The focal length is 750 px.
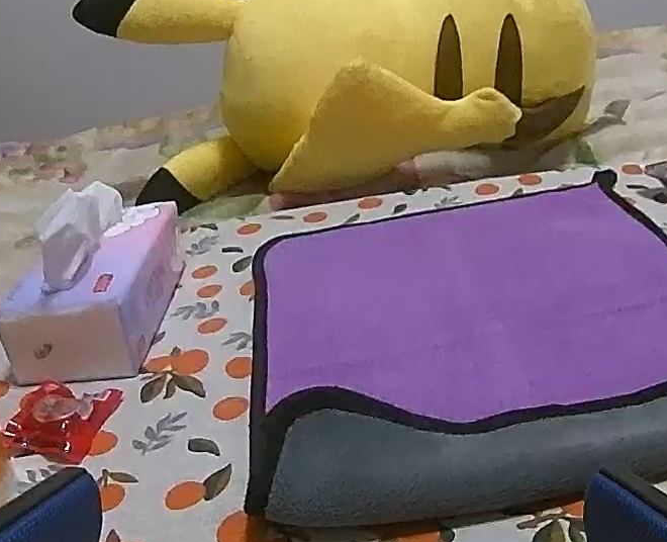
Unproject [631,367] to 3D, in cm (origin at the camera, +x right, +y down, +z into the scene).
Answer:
(16.1, 5.1, 38.3)

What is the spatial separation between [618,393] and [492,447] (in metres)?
0.087

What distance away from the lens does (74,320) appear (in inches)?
17.28

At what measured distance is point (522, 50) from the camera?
2.231ft

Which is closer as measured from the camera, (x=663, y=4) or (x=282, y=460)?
(x=282, y=460)

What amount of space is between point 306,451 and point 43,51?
1.667m

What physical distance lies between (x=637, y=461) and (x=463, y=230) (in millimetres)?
281

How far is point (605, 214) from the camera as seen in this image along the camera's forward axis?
0.551 meters

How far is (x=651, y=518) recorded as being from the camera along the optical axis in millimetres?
112

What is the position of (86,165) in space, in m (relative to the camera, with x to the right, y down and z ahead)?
(-0.320, -0.138, 0.935)

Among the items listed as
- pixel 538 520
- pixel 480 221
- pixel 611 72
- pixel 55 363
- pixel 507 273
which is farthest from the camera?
pixel 611 72

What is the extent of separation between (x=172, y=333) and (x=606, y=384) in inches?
11.13

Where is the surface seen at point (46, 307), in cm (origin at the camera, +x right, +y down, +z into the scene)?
(-17.6, 2.2, 44.0)

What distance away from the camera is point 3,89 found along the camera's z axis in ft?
5.677

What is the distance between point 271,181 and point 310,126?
14.1 cm

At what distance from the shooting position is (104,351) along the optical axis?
0.448 meters

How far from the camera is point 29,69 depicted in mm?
1712

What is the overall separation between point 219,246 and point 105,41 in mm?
1290

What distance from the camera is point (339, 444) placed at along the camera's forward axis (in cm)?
31.9

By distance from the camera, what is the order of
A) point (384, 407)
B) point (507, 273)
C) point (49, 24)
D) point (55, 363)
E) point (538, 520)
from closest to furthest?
1. point (538, 520)
2. point (384, 407)
3. point (55, 363)
4. point (507, 273)
5. point (49, 24)

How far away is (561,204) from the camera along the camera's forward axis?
1.902ft

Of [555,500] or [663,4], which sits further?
[663,4]

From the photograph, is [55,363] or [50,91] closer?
[55,363]
